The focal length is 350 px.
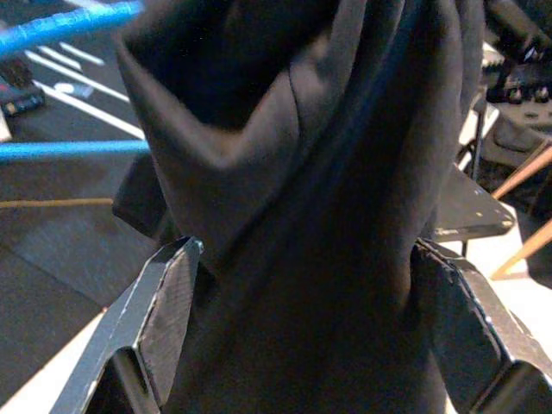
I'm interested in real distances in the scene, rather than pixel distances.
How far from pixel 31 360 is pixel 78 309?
0.448ft

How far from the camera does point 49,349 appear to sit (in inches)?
31.35

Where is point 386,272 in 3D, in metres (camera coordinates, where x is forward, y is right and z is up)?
(0.099, 0.031, -0.018)

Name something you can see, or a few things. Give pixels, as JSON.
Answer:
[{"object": "hanging cloth", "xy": [327, 172]}]

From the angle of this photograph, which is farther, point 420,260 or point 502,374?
point 420,260

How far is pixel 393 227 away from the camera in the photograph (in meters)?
0.096

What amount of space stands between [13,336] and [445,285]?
3.269 ft

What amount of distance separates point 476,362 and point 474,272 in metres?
0.020

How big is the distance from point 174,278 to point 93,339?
0.023 meters

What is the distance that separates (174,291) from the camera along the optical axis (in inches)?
3.36

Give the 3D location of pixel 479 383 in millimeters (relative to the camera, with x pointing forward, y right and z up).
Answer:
(70, 41, -35)

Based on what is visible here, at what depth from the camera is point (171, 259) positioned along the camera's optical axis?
89 mm

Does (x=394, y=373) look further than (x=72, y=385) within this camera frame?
Yes

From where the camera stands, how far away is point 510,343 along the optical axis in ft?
0.214

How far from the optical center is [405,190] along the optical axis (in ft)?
0.327

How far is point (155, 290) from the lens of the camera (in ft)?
0.255

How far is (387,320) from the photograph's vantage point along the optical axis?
102 millimetres
